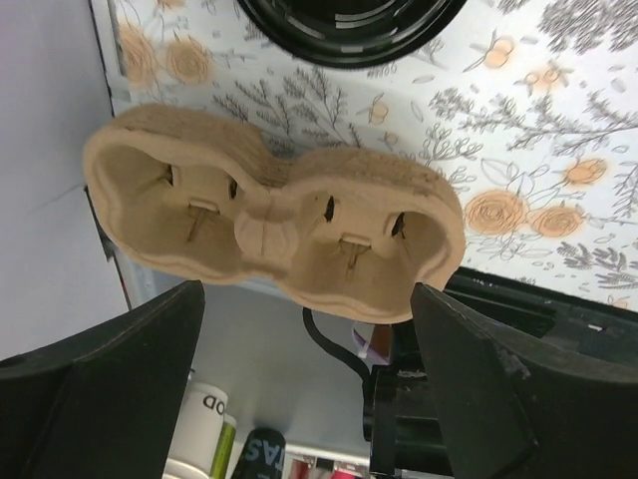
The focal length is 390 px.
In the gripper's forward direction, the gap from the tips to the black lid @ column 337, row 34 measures 6.4 cm.
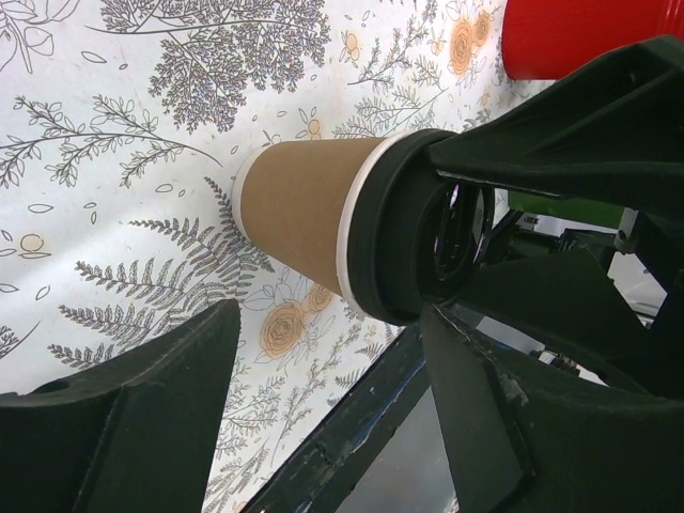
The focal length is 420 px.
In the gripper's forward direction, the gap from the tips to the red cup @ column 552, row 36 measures 33.8 cm.
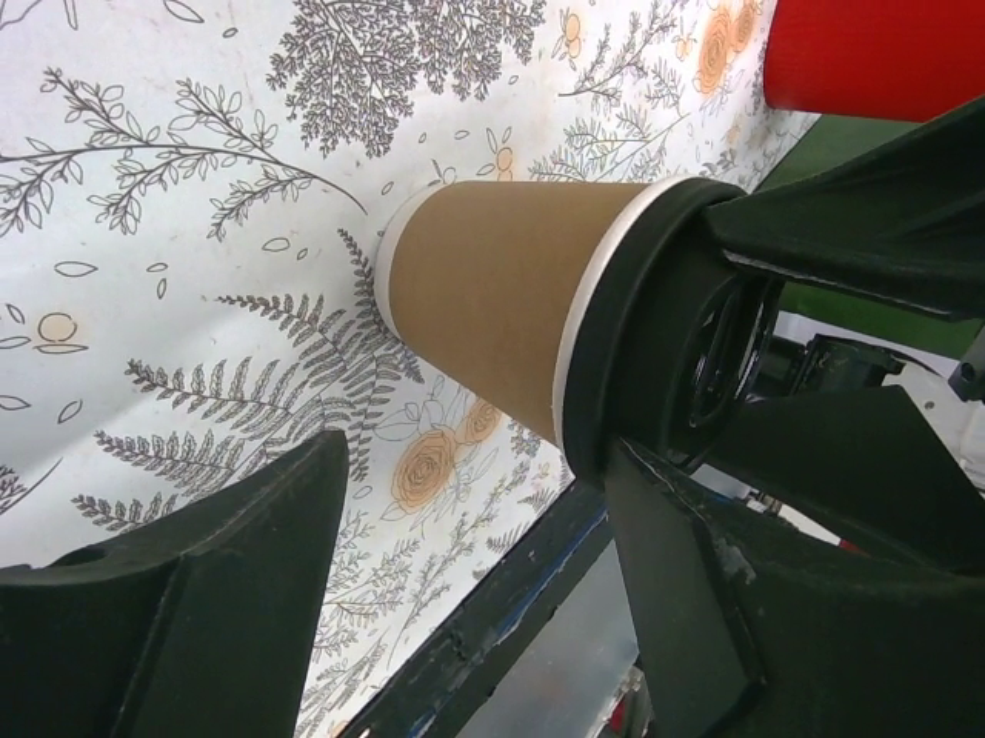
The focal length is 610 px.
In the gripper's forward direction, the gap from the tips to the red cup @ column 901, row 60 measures 30.0 cm.
